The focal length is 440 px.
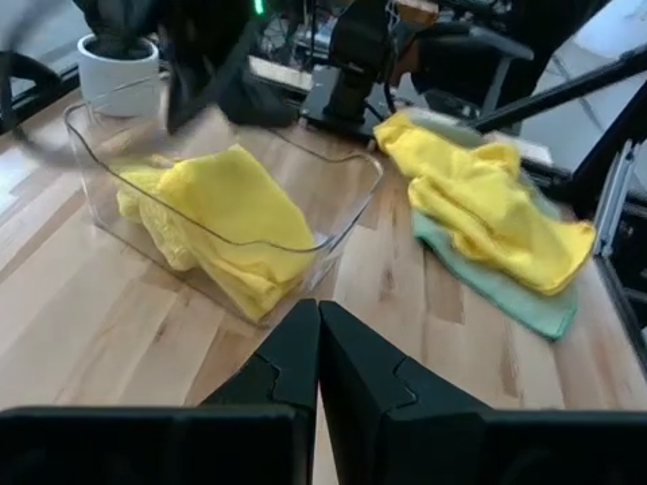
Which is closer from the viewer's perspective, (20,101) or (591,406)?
(591,406)

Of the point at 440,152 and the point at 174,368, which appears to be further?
the point at 440,152

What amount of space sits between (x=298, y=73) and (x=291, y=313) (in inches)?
28.41

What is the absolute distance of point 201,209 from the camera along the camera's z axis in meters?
0.343

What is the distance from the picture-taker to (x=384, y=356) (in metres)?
0.074

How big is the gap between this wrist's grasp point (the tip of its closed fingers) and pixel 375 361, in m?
0.038

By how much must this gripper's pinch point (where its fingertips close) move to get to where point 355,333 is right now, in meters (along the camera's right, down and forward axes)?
(0.006, -0.003, -0.026)

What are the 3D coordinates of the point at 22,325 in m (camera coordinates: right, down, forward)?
(-0.226, 0.062, 0.305)

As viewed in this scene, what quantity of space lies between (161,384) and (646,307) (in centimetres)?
75.1

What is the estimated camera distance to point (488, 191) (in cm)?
51.7

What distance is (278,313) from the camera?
1.251 ft

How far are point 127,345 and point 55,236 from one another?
0.452 ft

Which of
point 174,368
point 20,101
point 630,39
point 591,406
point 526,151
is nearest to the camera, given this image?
point 174,368

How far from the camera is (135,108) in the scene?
0.544 metres

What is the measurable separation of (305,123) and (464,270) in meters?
0.316

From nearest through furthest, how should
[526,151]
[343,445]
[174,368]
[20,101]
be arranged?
1. [343,445]
2. [174,368]
3. [20,101]
4. [526,151]

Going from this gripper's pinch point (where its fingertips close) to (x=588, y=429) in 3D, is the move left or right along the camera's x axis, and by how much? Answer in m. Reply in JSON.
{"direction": "right", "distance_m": 0.021}

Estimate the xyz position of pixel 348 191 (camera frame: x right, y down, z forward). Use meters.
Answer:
(0.029, -0.062, 0.548)

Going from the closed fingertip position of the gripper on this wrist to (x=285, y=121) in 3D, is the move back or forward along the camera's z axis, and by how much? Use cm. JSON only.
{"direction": "forward", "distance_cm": 24.5}

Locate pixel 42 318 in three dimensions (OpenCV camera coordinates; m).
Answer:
(-0.215, 0.058, 0.314)

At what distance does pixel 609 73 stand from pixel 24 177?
0.670 m

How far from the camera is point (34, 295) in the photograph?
12.83 inches

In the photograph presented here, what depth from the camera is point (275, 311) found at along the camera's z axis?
0.382 m

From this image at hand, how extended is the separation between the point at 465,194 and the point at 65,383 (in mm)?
441

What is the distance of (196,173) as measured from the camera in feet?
1.117

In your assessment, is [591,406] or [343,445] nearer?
[343,445]

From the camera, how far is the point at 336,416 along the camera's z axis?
0.276ft
